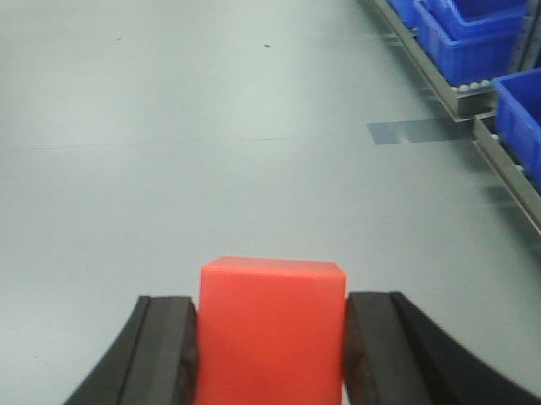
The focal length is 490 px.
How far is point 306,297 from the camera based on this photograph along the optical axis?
0.105 metres

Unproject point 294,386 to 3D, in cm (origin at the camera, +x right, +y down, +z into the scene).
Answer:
(0.5, 3.9, 10.6)

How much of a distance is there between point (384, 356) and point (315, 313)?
18mm

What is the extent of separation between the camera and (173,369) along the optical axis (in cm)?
8.7

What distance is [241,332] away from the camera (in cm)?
10.6

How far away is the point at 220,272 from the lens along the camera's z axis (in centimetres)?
10.6

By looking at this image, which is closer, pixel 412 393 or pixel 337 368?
pixel 412 393

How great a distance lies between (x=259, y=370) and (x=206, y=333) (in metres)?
0.014

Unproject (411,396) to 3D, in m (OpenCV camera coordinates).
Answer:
(0.024, 0.032, 0.084)

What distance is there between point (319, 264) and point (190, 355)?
0.127 feet

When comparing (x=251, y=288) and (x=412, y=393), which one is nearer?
(x=412, y=393)

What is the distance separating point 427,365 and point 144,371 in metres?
0.049

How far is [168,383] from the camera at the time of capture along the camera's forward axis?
84 millimetres

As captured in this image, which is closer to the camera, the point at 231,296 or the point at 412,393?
the point at 412,393

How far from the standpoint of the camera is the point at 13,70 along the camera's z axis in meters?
2.143

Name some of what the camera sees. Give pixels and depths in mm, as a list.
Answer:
- plain red block (270, 334): 106 mm

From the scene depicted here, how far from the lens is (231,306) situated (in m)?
0.106

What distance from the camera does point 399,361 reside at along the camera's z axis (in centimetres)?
9.1
